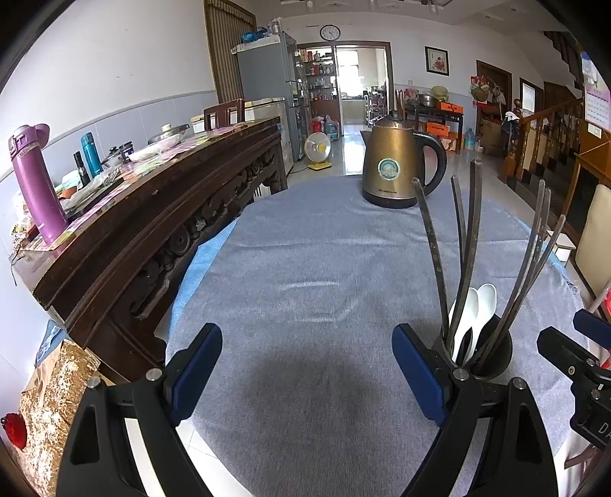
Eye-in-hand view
[INFO] the holder at (493, 352) vs the dark carved wooden sideboard at (160, 214) nearer camera: The holder
[INFO] the table at (306, 249) z-depth: 43.7 centimetres
[INFO] d(the dark carved wooden sideboard at (160, 214), the table at (306, 249)): 27.5 centimetres
[INFO] real distance the holder at (493, 352) to the bronze electric kettle at (397, 164): 43.2 centimetres
[INFO] closer: pixel (218, 236) or pixel (283, 73): Pixel (218, 236)
[INFO] camera range to pixel (394, 387): 22.7 centimetres
[INFO] 3D distance between pixel (234, 311) and pixel (218, 236): 22.7 centimetres
